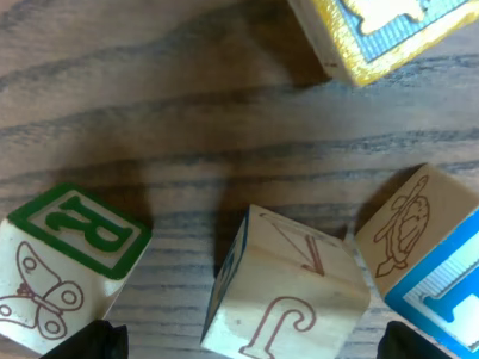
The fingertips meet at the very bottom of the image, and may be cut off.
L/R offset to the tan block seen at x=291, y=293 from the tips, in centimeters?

right 1.2 centimeters

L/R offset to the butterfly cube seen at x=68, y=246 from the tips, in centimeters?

left 3.8 centimeters

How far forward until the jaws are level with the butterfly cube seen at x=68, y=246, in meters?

0.006 meters

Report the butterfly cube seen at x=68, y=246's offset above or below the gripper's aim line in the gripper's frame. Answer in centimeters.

up 2.5 centimeters

